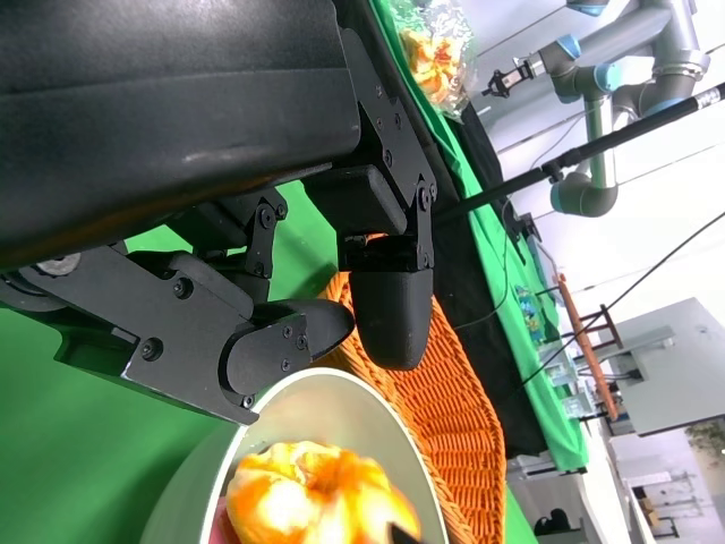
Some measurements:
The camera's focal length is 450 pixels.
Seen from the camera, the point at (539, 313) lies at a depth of 1.071 m.
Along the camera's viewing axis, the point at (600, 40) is 1.321 m out.
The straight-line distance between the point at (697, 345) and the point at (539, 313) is 0.641 m.
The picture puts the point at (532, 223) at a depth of 1.710 m.
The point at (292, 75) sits 0.069 m from the camera.
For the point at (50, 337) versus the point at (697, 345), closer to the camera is the point at (50, 337).
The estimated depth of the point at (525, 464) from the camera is 1.027 m.
